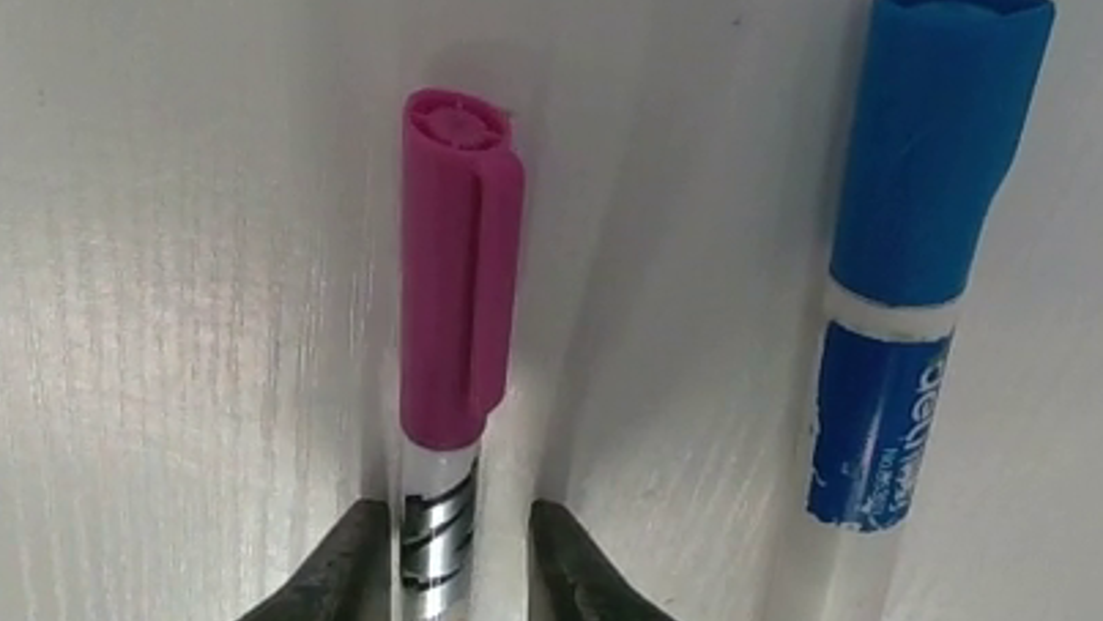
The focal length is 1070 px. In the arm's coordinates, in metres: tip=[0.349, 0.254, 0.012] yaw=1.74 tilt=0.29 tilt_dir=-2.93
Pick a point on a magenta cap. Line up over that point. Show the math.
Magenta cap: pixel (455, 269)
Spot straight below the gripper: (457, 511)
Offset right in the picture ≈ 0.000 m
Offset up in the picture ≈ 0.043 m
Picture right, in the arm's axes = (cos(yaw), sin(yaw)) = (cos(1.74), sin(1.74)) = (-0.168, 0.986)
Picture up, in the arm's axes = (-sin(yaw), cos(yaw)) = (-0.986, -0.168)
Move = offset right × picture right + offset up × picture up = 0.000 × (-0.168, 0.986) + 0.043 × (-0.986, -0.168) = (-0.042, -0.007) m
New position = tip + move = (0.349, 0.254) + (-0.042, -0.007) = (0.307, 0.247) m
Length of the move = √((-0.042)² + (-0.007)²) = 0.043 m
Lined up already (within 0.02 m)? 0.043 ≥ 0.02, so no
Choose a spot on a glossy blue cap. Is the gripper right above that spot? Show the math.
Glossy blue cap: pixel (929, 146)
Spot straight below the gripper: (457, 511)
Offset right in the picture ≈ 0.048 m
Offset up in the picture ≈ 0.058 m
Picture right, in the arm's axes = (cos(yaw), sin(yaw)) = (cos(1.74), sin(1.74)) = (-0.168, 0.986)
Picture up, in the arm's axes = (-sin(yaw), cos(yaw)) = (-0.986, -0.168)
Move = offset right × picture right + offset up × picture up = 0.048 × (-0.168, 0.986) + 0.058 × (-0.986, -0.168) = (-0.065, 0.038) m
New position = tip + move = (0.349, 0.254) + (-0.065, 0.038) = (0.284, 0.292) m
Length of the move = √((-0.065)² + 0.038²) = 0.075 m
Lined up (within 0.02 m)? 0.075 ≥ 0.02, so no
